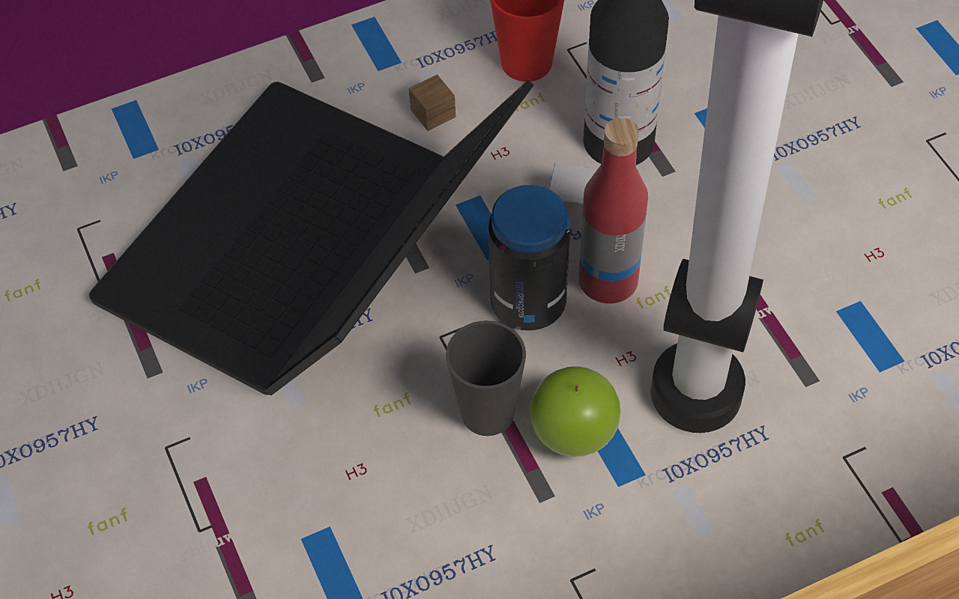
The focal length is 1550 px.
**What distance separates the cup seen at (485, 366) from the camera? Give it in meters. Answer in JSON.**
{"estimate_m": 1.46}

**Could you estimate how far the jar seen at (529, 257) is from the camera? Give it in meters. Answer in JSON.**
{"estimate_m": 1.42}

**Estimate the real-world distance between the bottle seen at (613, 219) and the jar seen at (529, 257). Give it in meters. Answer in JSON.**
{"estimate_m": 0.09}

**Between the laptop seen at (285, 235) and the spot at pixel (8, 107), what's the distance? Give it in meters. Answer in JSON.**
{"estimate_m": 1.31}

